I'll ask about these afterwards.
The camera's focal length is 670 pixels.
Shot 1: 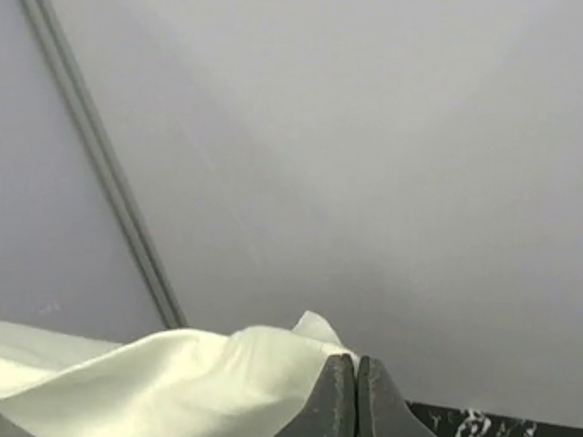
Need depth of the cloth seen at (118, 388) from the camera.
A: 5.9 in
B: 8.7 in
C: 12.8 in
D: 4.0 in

A

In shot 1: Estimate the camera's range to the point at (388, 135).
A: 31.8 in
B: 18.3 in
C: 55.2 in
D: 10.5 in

A

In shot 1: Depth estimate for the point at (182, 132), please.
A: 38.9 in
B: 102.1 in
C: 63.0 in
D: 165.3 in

A

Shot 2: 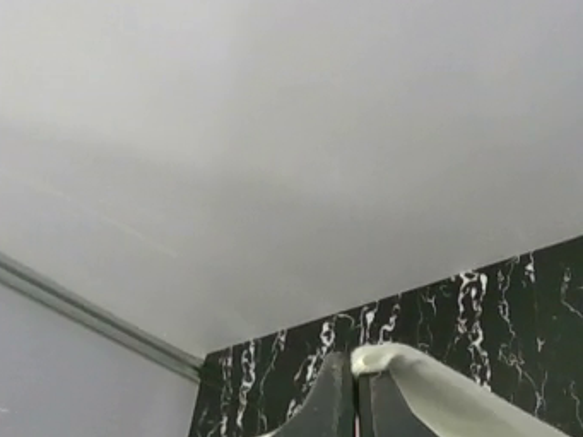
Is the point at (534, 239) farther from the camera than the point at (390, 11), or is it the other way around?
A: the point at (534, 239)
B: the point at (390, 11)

A

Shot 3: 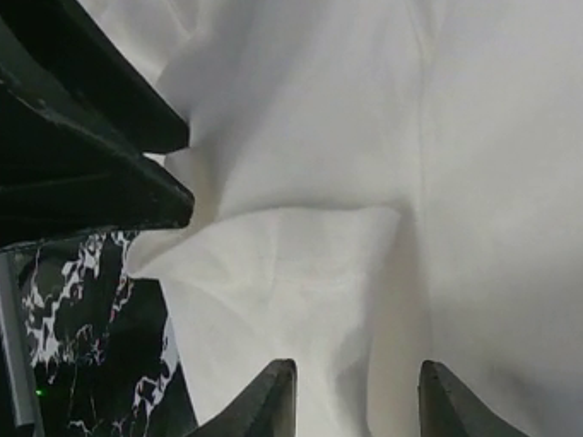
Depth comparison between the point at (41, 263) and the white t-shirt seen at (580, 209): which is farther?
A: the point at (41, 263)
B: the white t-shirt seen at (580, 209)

A

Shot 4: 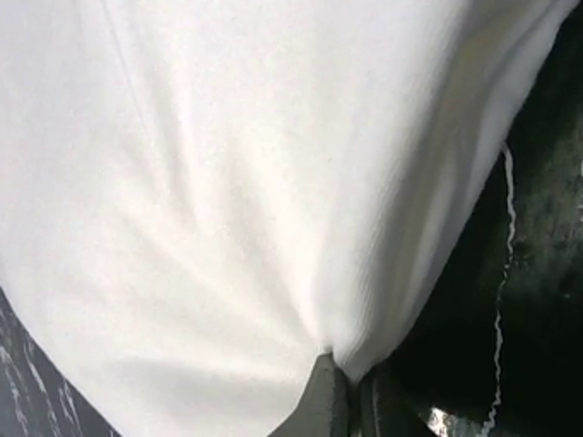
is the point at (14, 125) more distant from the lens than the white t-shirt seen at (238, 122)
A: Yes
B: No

A

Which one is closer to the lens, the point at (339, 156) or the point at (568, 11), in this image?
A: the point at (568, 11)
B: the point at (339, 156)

A

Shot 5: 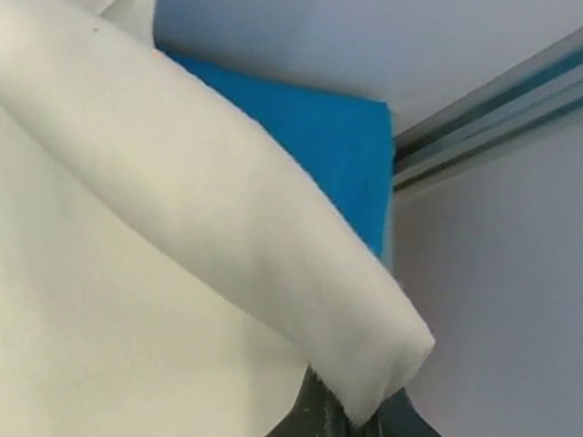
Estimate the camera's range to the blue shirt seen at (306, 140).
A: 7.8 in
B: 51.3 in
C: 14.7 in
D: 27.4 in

C

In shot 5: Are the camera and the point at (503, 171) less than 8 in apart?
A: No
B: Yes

A

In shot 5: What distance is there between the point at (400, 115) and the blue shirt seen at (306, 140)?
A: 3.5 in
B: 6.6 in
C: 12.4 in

A

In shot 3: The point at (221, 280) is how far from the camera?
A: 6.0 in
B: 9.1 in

B

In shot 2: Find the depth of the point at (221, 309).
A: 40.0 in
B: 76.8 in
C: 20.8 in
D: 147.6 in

A

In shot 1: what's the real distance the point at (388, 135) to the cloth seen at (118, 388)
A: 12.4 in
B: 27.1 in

B

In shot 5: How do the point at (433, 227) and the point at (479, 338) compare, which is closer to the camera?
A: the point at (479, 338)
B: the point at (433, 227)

A

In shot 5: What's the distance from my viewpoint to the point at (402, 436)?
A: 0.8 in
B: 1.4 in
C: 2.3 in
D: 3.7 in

D

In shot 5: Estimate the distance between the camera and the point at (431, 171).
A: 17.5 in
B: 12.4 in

A

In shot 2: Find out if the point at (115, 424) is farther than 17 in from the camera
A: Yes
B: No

A

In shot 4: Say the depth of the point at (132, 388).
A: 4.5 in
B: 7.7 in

B

